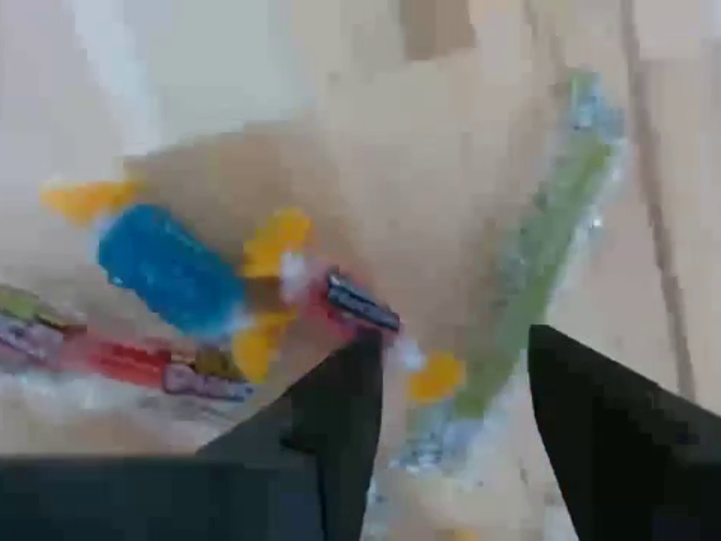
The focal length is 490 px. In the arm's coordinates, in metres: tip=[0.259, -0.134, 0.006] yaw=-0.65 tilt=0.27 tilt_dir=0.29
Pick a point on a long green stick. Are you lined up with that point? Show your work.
Long green stick: pixel (533, 257)
Spot straight below the gripper: (461, 356)
Error right in the image ≈ 0.012 m
Error up in the image ≈ 0.023 m
Image right, in the arm's axes = (cos(yaw), sin(yaw)) = (cos(-0.65), sin(-0.65)) = (0.796, -0.605)
Image up, in the arm's axes = (-sin(yaw), cos(yaw)) = (0.605, 0.796)
Move = error right * image right + error up * image up = 0.012 * (0.796, -0.605) + 0.023 * (0.605, 0.796) = (0.023, 0.011) m
Goal = tip + move = (0.259, -0.134) + (0.023, 0.011) = (0.282, -0.123) m
Distance to move = sqrt(0.023^2 + 0.011^2) = 0.025 m
Lined up (within 0.02 m)? 0.025 >= 0.02, so no
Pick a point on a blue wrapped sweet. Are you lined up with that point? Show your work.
Blue wrapped sweet: pixel (177, 281)
Spot straight below the gripper: (461, 356)
Error right in the image ≈ -0.054 m
Error up in the image ≈ 0.020 m
Image right, in the arm's axes = (cos(yaw), sin(yaw)) = (cos(-0.65), sin(-0.65)) = (0.796, -0.605)
Image up, in the arm's axes = (-sin(yaw), cos(yaw)) = (0.605, 0.796)
Move = error right * image right + error up * image up = -0.054 * (0.796, -0.605) + 0.020 * (0.605, 0.796) = (-0.031, 0.049) m
Goal = tip + move = (0.259, -0.134) + (-0.031, 0.049) = (0.228, -0.085) m
Distance to move = sqrt((-0.031)^2 + 0.049^2) = 0.058 m
Lined up (within 0.02 m)? 0.058 >= 0.02, so no
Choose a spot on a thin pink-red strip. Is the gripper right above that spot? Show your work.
Thin pink-red strip: pixel (66, 349)
Spot straight below the gripper: (461, 356)
Error right in the image ≈ -0.074 m
Error up in the image ≈ 0.008 m
Image right, in the arm's axes = (cos(yaw), sin(yaw)) = (cos(-0.65), sin(-0.65)) = (0.796, -0.605)
Image up, in the arm's axes = (-sin(yaw), cos(yaw)) = (0.605, 0.796)
Move = error right * image right + error up * image up = -0.074 * (0.796, -0.605) + 0.008 * (0.605, 0.796) = (-0.054, 0.051) m
Goal = tip + move = (0.259, -0.134) + (-0.054, 0.051) = (0.205, -0.083) m
Distance to move = sqrt((-0.054)^2 + 0.051^2) = 0.074 m
Lined up (within 0.02 m)? 0.074 >= 0.02, so no
